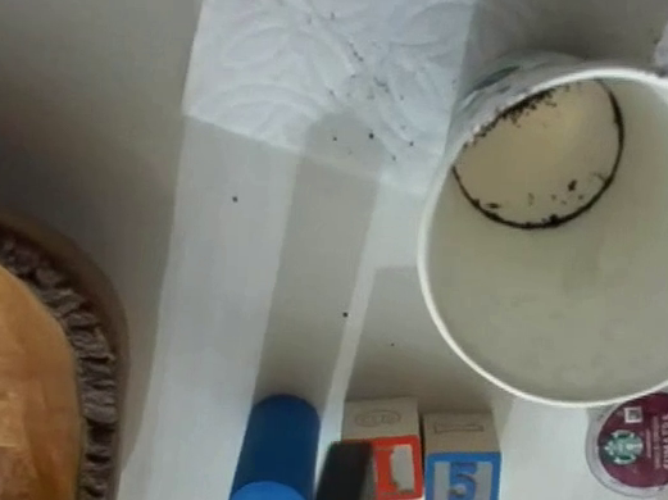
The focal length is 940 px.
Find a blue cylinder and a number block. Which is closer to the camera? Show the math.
Blue cylinder: at (271, 492), depth ≈ 33.1 cm
Number block: at (459, 435), depth ≈ 36.9 cm
Depths: 33.1 < 36.9
Closer to the camera: blue cylinder
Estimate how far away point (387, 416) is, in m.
0.367
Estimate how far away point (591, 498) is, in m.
0.410
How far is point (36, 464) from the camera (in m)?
0.366
